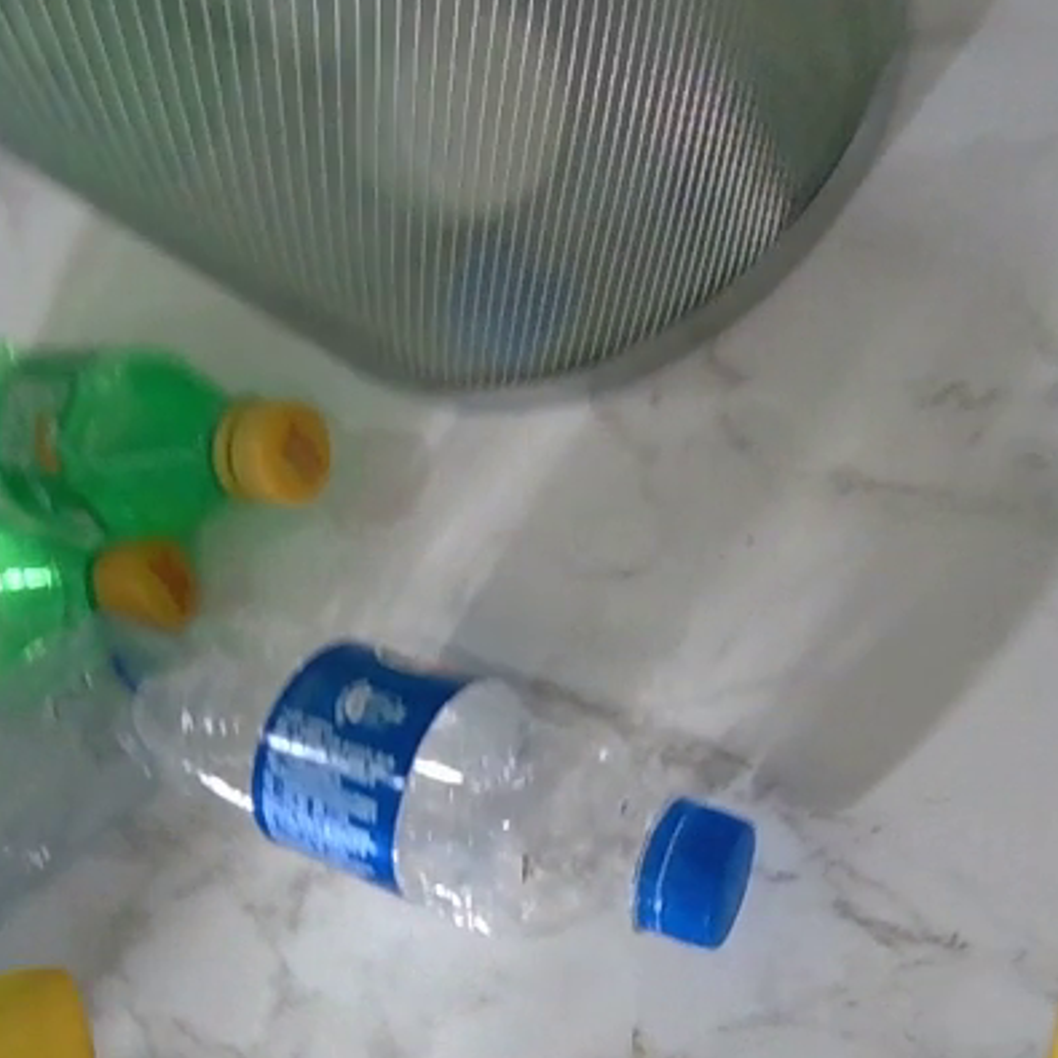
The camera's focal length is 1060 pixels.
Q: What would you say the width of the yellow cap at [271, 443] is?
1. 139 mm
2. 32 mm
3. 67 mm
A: 2
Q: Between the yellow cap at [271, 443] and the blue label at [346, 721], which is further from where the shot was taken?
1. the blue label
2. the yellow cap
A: 2
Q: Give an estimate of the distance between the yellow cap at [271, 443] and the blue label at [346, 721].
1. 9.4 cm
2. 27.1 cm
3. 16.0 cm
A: 1
